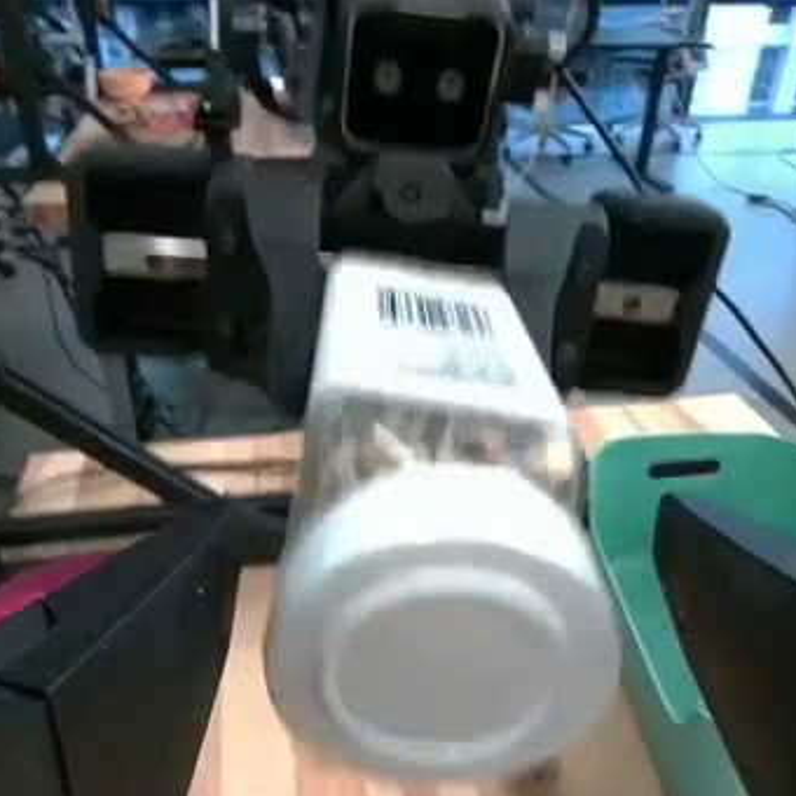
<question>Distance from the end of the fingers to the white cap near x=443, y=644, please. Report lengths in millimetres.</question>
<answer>The fingertips are 23 mm from the white cap near x=443, y=644.</answer>
